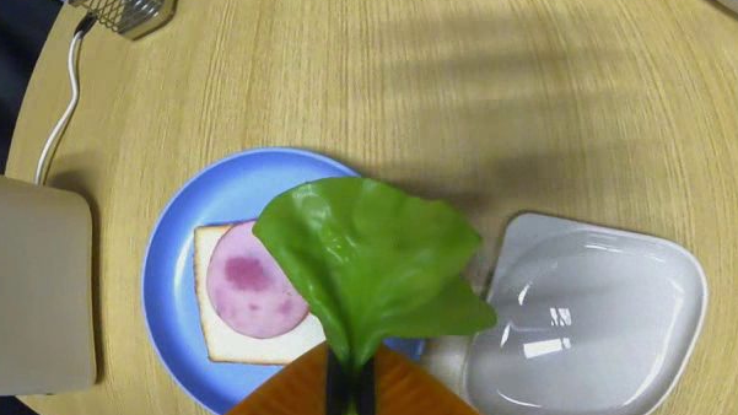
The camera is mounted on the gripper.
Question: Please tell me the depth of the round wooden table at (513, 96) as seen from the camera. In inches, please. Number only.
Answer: 10

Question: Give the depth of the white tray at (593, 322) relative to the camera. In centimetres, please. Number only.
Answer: 20

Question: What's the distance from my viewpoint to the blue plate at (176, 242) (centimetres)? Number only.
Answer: 27

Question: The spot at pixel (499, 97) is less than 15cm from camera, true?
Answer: No.

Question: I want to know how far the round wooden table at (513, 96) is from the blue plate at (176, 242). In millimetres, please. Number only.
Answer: 265

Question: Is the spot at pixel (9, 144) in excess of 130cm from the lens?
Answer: No.

